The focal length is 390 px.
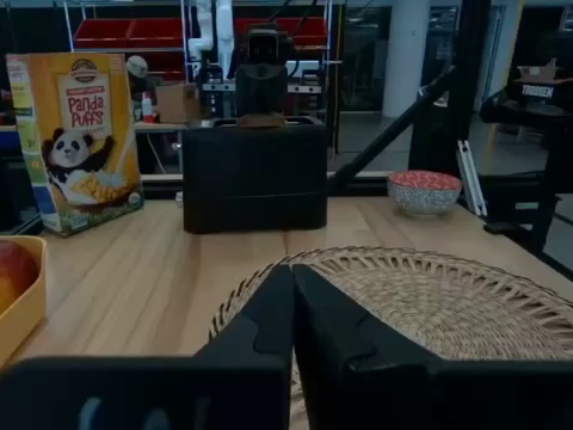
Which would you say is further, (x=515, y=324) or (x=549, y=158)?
(x=549, y=158)

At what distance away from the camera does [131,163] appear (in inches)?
26.44

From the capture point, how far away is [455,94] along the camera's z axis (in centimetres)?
72.1

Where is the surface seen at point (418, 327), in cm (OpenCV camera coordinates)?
(12.7, 10.9, 38.1)

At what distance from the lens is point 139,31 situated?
3.923 metres

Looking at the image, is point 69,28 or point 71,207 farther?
point 69,28

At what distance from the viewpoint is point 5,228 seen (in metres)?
2.735

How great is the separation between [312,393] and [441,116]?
2.512ft

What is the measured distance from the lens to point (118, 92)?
618mm

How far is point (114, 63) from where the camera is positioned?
0.596 metres

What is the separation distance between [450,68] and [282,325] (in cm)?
75.5

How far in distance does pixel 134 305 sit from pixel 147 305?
0.014 metres

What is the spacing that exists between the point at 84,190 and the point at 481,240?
0.613m

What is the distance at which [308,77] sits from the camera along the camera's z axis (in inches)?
23.36

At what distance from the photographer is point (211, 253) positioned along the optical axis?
0.528m

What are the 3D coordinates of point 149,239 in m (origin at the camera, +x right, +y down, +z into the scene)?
(-0.208, 0.037, 0.574)

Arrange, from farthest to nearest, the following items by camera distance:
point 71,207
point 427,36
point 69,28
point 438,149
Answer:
1. point 427,36
2. point 69,28
3. point 438,149
4. point 71,207

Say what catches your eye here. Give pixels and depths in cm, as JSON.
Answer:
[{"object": "cereal box", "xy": [73, 136], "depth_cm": 56.1}]
